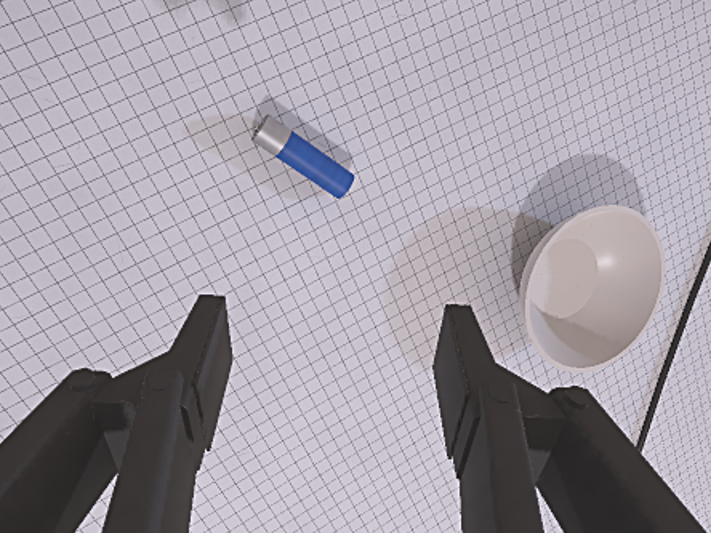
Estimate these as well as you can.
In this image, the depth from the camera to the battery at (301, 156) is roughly 23.2 centimetres.
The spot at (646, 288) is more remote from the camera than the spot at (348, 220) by 4.8 centimetres.
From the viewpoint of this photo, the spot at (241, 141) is 23.6 centimetres away.
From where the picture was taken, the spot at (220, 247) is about 24.4 centimetres away.
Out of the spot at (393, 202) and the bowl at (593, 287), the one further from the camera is the bowl at (593, 287).
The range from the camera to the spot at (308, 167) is 23.5 centimetres.
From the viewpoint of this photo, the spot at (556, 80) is 28.4 centimetres away.
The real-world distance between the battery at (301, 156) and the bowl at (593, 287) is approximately 20.6 centimetres.
